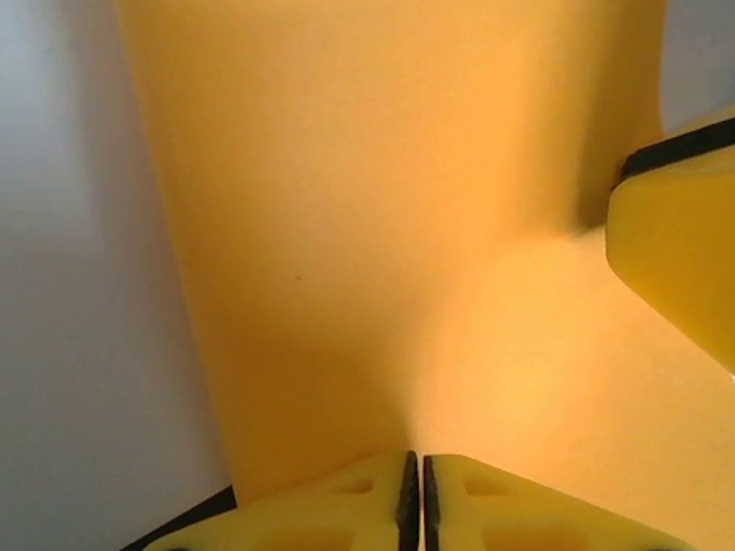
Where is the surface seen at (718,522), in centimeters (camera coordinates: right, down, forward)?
(8.2, 5.8, 14.5)

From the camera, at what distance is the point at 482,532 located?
0.068m

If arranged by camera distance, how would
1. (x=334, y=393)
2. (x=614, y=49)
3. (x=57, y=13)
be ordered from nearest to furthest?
(x=57, y=13)
(x=334, y=393)
(x=614, y=49)

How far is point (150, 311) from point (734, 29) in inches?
5.02

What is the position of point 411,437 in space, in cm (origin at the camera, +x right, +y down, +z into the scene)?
(0.7, 2.4, 9.5)

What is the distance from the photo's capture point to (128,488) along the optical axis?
7.6 centimetres

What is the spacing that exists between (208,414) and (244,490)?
0.037 feet

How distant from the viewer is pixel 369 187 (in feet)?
0.277

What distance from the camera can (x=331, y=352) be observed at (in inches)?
3.37

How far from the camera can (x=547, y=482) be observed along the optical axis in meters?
0.110

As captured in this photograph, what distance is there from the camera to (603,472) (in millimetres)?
119

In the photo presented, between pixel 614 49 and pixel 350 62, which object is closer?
pixel 350 62

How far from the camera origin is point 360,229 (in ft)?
0.278

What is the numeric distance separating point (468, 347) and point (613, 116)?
4.9 cm

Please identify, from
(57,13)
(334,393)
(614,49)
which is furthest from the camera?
(614,49)

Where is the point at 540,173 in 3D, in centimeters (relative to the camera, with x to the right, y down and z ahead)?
(2.8, -1.6, 10.0)

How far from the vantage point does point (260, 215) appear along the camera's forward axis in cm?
7.8

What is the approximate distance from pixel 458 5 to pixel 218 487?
72 mm

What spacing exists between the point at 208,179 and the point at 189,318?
17 mm

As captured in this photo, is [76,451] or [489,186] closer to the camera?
[76,451]

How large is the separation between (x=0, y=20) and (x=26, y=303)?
0.094 feet

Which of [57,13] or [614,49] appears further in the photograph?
[614,49]

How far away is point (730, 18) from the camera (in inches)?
4.95
